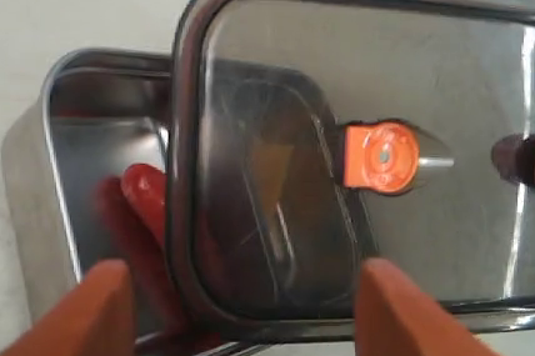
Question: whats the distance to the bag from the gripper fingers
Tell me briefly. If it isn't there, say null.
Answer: null

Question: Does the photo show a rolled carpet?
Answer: no

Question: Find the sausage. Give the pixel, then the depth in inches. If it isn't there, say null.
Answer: (146,210), 12.7in

